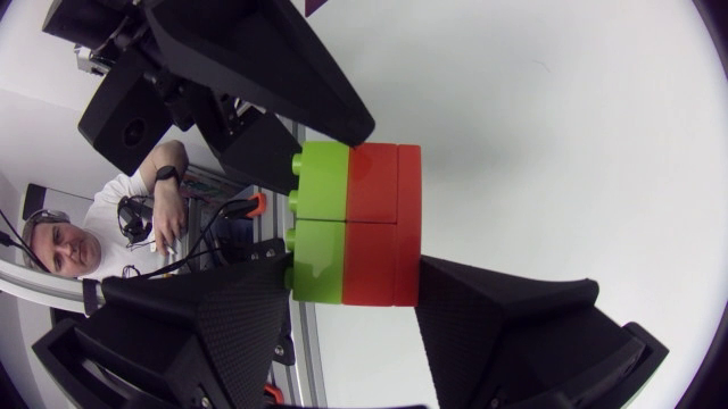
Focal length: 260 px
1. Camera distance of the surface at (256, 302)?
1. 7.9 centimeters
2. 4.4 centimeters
1.
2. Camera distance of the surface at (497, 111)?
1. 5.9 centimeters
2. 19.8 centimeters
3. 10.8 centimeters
2.
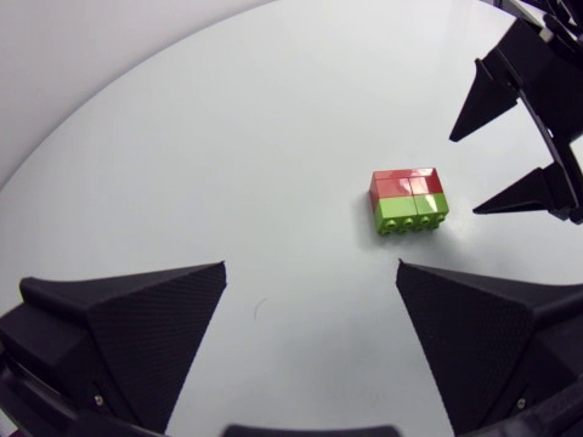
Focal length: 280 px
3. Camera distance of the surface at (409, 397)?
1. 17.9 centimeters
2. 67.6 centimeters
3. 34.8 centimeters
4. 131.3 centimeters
1.
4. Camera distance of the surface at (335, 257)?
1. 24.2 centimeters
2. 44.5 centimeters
1.
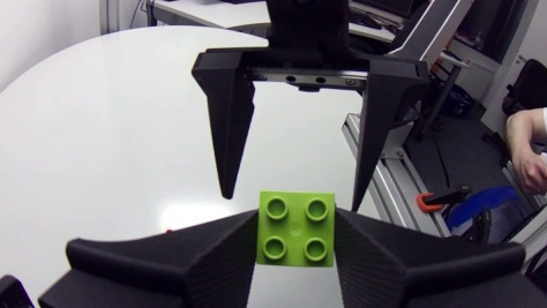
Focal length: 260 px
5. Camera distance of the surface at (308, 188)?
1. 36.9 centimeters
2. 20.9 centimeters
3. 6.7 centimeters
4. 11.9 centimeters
1.
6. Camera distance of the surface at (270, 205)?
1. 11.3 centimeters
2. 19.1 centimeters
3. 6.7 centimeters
1.
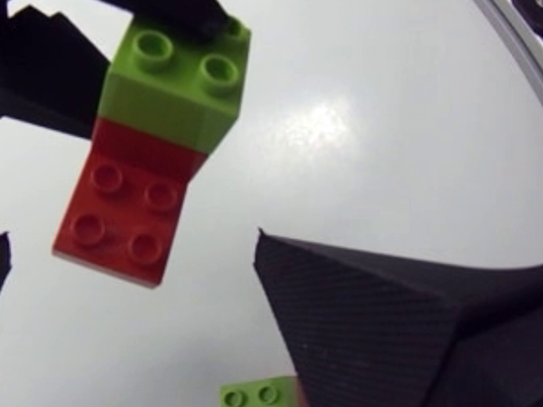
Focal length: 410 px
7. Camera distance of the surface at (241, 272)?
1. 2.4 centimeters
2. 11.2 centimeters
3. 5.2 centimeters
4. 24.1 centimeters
4.
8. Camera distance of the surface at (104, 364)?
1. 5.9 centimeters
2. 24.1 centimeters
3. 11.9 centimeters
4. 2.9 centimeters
2.
